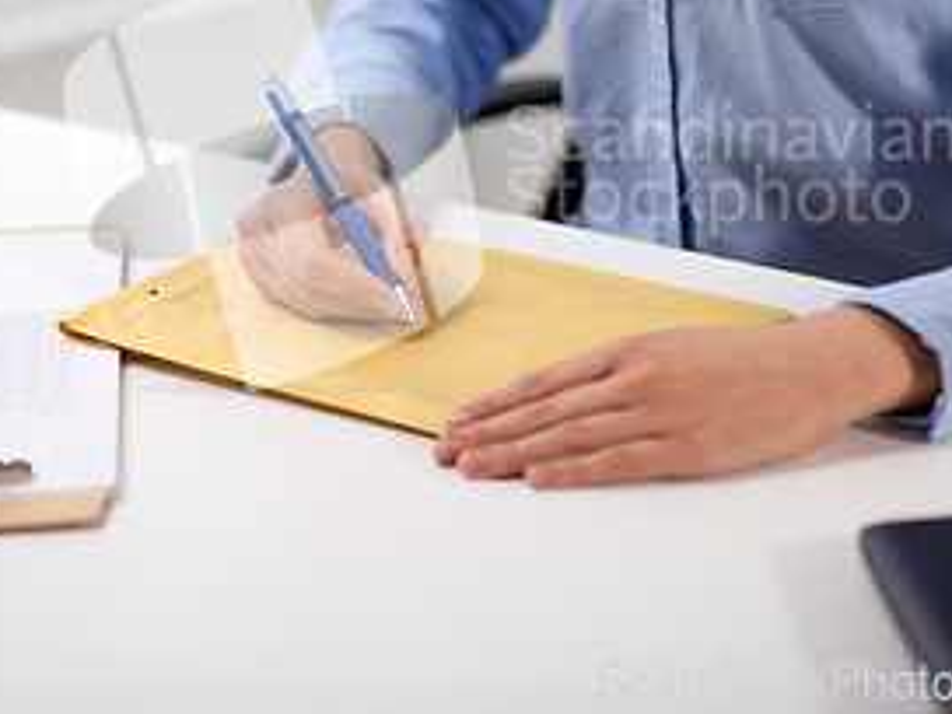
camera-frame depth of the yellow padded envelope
92.8 centimetres
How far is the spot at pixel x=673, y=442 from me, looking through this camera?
87.2 centimetres
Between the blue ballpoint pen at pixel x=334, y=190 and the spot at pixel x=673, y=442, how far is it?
19.3 centimetres
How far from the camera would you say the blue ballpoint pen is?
99.2 centimetres
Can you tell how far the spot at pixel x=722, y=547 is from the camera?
84.5 centimetres
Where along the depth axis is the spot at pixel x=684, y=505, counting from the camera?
86.3 centimetres
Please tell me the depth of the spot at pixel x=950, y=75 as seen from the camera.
108.8 centimetres
